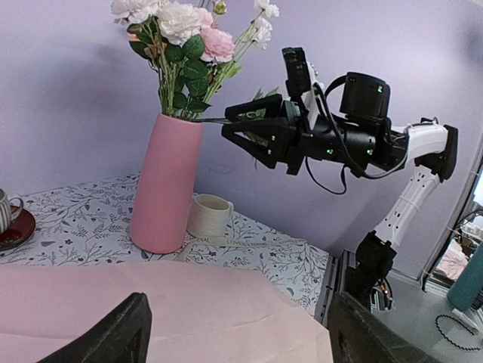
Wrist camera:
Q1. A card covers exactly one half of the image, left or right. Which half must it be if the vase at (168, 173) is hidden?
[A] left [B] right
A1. A

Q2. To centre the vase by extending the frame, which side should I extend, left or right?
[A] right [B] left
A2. B

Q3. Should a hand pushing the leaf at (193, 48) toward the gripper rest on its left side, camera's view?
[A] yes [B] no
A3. A

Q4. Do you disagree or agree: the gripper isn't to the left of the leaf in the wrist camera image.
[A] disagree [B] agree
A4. B

